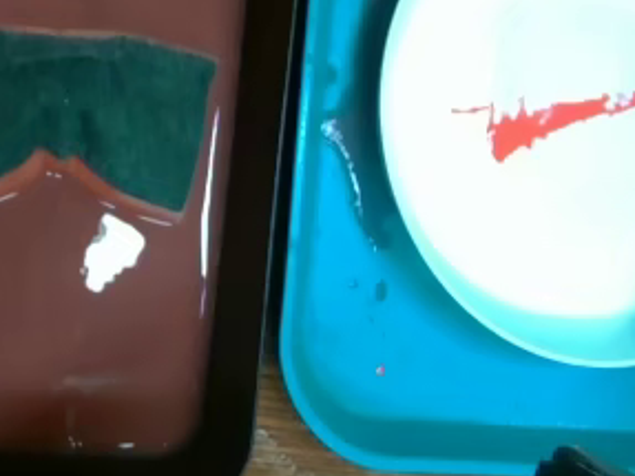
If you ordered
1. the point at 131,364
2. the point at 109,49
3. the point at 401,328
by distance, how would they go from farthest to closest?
1. the point at 401,328
2. the point at 131,364
3. the point at 109,49

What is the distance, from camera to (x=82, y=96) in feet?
0.697

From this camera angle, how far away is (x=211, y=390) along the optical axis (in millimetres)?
249

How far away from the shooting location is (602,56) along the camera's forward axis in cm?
30.3

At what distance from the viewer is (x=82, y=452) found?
0.237 metres

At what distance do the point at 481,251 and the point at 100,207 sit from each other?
0.145 m

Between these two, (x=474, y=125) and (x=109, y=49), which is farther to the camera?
(x=474, y=125)

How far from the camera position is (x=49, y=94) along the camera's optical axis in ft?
0.683

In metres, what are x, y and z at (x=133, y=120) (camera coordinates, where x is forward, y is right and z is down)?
(0.219, -0.058, -0.037)

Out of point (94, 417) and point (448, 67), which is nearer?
point (94, 417)

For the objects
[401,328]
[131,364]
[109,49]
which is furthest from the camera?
[401,328]

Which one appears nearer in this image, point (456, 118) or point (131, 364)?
point (131, 364)

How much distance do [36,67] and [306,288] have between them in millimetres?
122

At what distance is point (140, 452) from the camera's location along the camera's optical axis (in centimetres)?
24.3

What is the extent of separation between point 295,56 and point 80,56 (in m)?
0.071

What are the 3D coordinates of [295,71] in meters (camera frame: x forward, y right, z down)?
(0.240, -0.008, -0.055)

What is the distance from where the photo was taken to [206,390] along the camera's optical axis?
250 mm

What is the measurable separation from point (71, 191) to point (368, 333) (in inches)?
4.74

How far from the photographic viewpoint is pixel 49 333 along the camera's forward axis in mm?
233

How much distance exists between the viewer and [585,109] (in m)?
0.301

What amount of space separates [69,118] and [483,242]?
16.2 centimetres

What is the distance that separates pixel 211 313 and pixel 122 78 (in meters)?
0.087

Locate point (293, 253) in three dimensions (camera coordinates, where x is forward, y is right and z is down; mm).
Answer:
(255, -9, 5)
